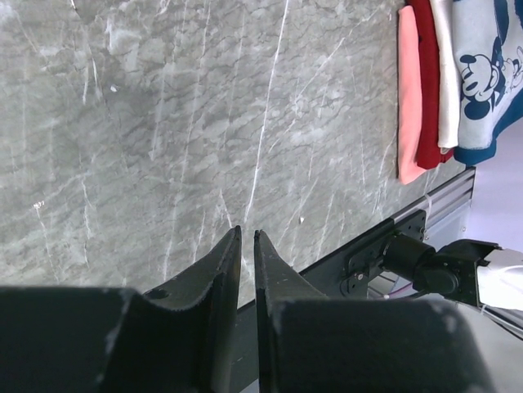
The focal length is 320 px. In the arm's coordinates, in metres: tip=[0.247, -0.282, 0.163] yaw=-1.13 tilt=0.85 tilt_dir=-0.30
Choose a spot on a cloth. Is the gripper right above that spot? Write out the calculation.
Cloth: pixel (409, 85)
Going straight down, the gripper lands at: (145, 176)
Error right in the picture: about 0.336 m
Error up in the picture: about 0.082 m
Picture right, in the arm's axes = (cos(yaw), sin(yaw)) = (cos(-1.13), sin(-1.13)) = (0.427, -0.904)
Picture up, in the arm's axes = (-sin(yaw), cos(yaw)) = (0.904, 0.427)
Move = error right * picture right + error up * picture up = 0.336 * (0.427, -0.904) + 0.082 * (0.904, 0.427) = (0.218, -0.269) m
Goal = tip + move = (0.247, -0.282) + (0.218, -0.269) = (0.465, -0.551) m
Distance to move = sqrt(0.218^2 + (-0.269)^2) = 0.346 m
Lined up (within 0.02 m)? 0.346 >= 0.02, so no
